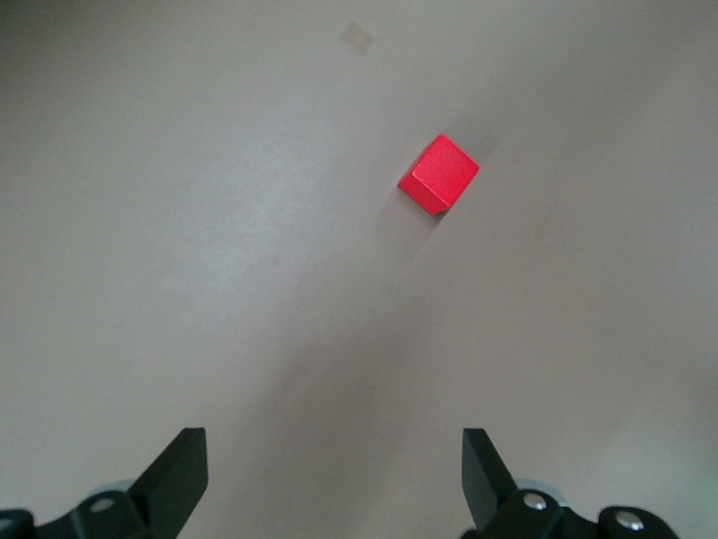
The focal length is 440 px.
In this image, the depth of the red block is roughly 0.387 m.
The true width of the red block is 0.061 m.
